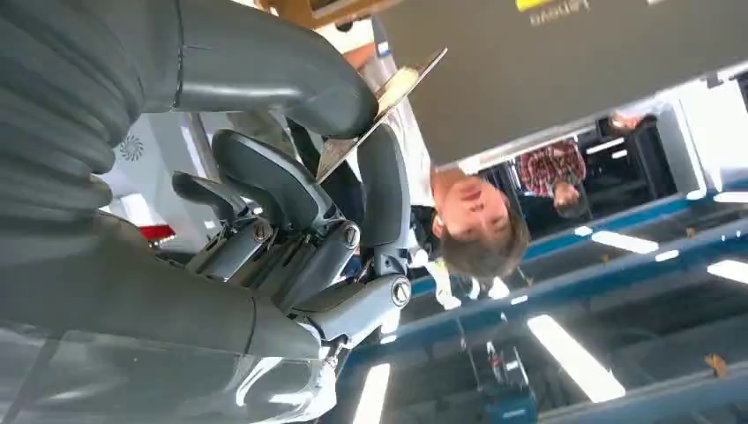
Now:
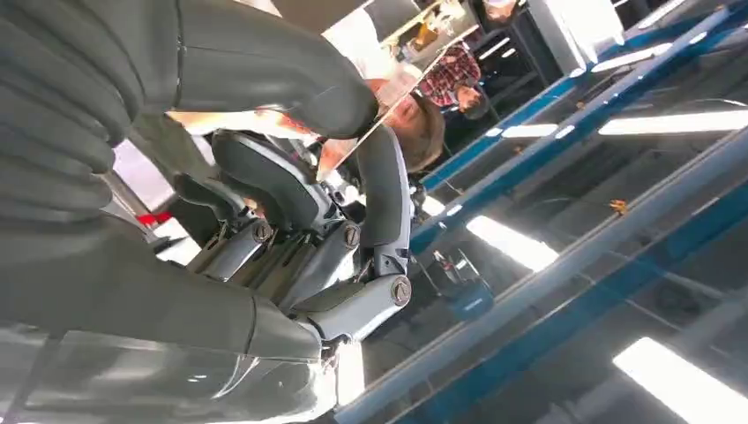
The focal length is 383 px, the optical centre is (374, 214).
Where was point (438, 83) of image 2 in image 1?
[539, 172]
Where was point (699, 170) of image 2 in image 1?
out of view
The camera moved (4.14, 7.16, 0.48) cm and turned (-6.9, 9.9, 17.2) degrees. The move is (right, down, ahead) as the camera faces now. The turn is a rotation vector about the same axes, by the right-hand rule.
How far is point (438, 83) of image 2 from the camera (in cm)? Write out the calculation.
Match in image 1: (539, 172)
Lens distortion: small
Corrected for the turn = (539, 172) rotated by (6.9, -9.9, -17.2) degrees = (444, 92)
Shift in y = 92 − 83 = 9 px, too small to triangulate
Depth ≈ 303.3 cm
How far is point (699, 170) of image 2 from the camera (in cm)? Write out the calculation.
Match in image 1: out of view, so can't triangulate
Depth ≈ 238.7 cm
